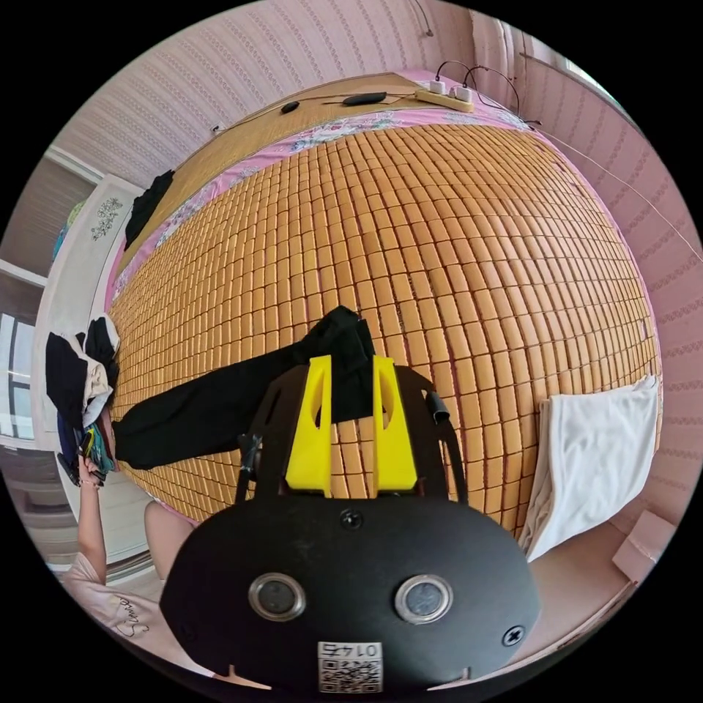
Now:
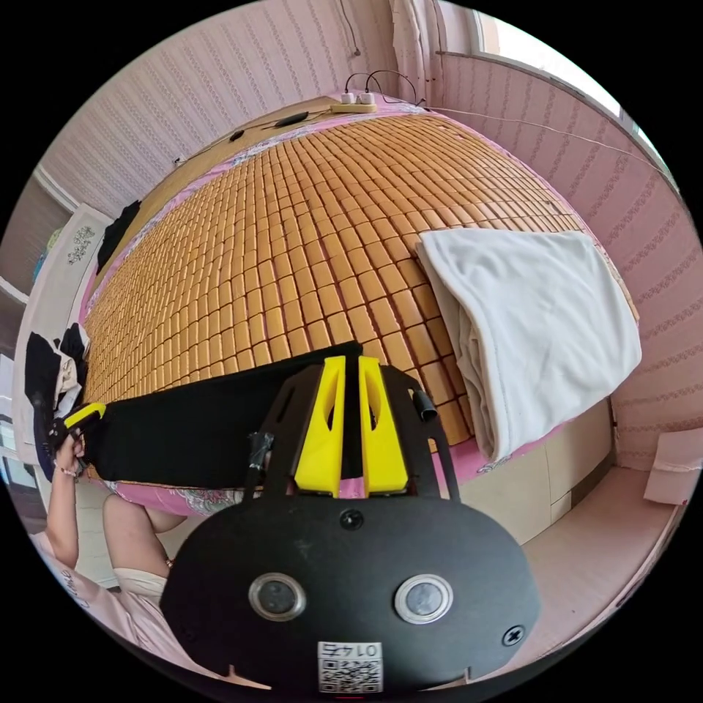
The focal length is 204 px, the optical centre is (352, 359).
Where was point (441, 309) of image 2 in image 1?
[535, 473]
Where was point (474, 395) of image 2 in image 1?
[526, 531]
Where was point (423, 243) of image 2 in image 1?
[550, 413]
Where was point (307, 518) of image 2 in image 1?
on the gripper
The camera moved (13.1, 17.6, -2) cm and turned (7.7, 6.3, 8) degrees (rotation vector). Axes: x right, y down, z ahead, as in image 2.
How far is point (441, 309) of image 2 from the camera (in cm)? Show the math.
In image 1: (535, 473)
Lens distortion: too large to triangulate
Depth by eye ≈ 18.8 cm
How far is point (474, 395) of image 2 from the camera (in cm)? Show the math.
In image 1: (526, 531)
Lens distortion: too large to triangulate
Depth by eye ≈ 16.2 cm
